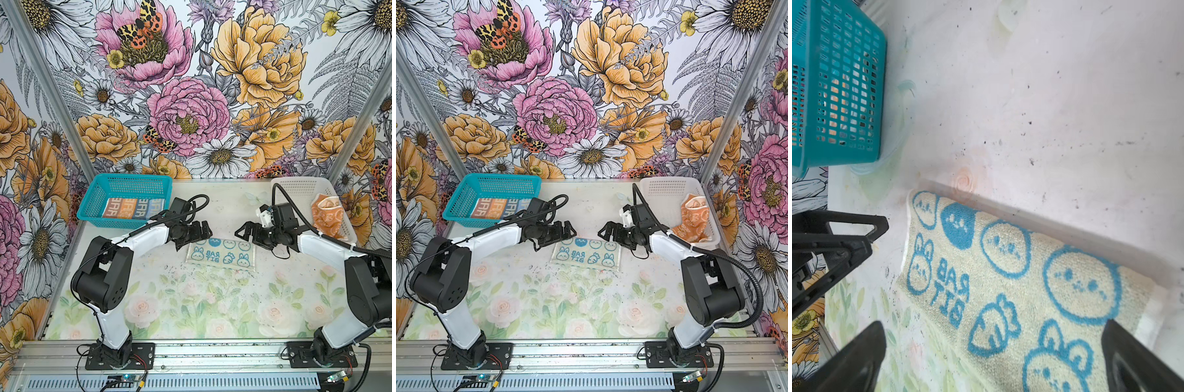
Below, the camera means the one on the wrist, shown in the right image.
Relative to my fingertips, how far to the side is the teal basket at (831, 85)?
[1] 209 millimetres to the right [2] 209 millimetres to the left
[2] 209 millimetres to the left

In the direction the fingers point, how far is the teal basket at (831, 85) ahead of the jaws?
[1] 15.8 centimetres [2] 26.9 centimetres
[2] 26.9 centimetres

